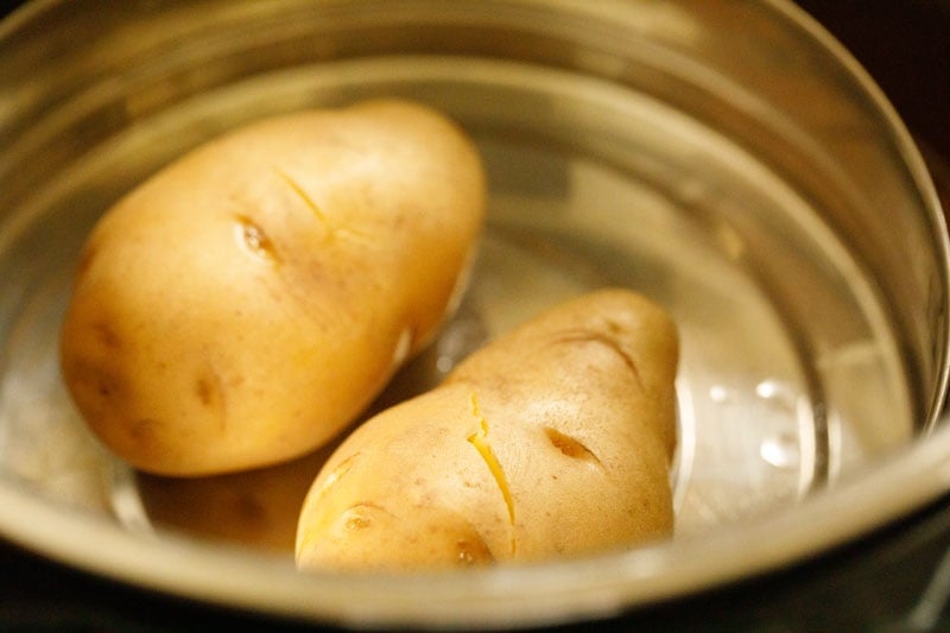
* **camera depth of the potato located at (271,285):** 32.3 centimetres
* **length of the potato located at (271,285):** 9.3 centimetres
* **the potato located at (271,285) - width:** 6.1 centimetres
